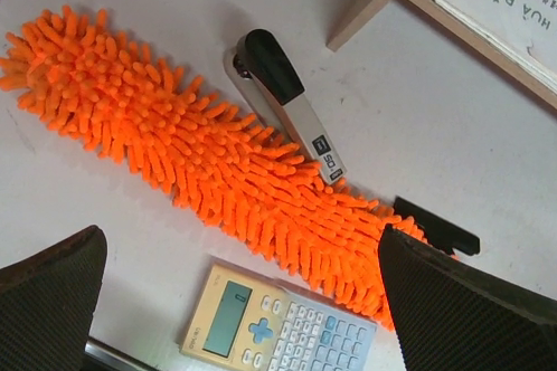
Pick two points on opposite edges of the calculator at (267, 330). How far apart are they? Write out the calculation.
Real size ≈ 15.7 cm
Opposite edges: (198, 305), (363, 365)
Size in the image = √((363 - 198)² + (365 - 305)²) = 176 px
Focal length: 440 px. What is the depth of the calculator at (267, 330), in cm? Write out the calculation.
Distance from the camera = focal length · real size / size in the image = 440 · 15.7 / 176 = 39.2 cm
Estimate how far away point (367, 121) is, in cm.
43.1
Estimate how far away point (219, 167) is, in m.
0.36
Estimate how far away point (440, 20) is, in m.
0.32
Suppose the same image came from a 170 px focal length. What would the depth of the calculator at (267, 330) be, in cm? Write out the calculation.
Distance from the camera = focal length · real size / size in the image = 170 · 15.7 / 176 = 15.2 cm
